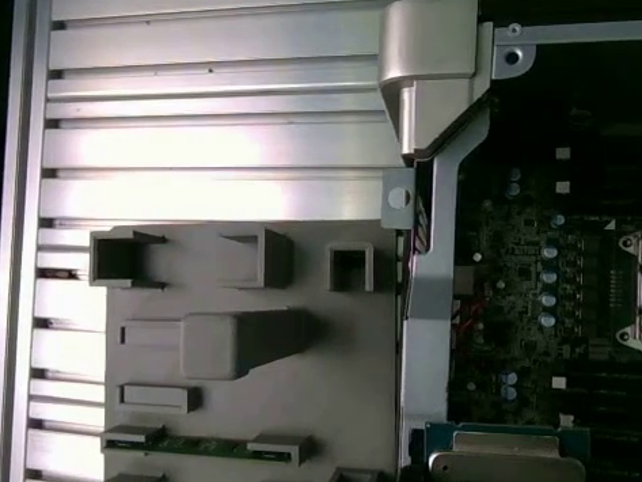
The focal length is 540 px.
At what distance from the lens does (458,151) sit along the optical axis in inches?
8.03

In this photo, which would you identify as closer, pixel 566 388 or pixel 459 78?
pixel 459 78

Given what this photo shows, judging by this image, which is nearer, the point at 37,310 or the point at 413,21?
the point at 413,21

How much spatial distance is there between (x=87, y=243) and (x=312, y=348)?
0.611 ft

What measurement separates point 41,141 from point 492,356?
1.159 ft

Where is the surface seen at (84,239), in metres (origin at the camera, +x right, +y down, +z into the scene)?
(-0.172, 0.000, 0.400)

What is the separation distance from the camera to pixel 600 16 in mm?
184

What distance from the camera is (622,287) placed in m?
0.292

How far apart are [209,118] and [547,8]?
0.249 meters

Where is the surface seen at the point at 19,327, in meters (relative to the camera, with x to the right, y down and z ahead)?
(-0.222, 0.064, 0.400)

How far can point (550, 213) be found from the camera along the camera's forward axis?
304 mm

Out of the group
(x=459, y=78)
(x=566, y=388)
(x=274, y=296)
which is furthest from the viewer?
(x=274, y=296)

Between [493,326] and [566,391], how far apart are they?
0.176ft

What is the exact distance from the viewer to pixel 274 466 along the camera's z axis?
340 millimetres

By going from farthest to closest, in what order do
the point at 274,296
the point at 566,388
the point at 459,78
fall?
the point at 274,296, the point at 566,388, the point at 459,78

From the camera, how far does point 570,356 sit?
11.62 inches

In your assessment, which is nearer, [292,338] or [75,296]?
[292,338]

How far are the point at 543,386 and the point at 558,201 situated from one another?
0.106m

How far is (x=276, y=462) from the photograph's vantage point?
0.324 m

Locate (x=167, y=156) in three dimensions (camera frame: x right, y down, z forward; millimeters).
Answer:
(-107, -59, 388)

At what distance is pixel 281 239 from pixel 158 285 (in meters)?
0.093

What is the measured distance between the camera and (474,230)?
0.317m

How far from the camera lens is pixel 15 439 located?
39.2 cm
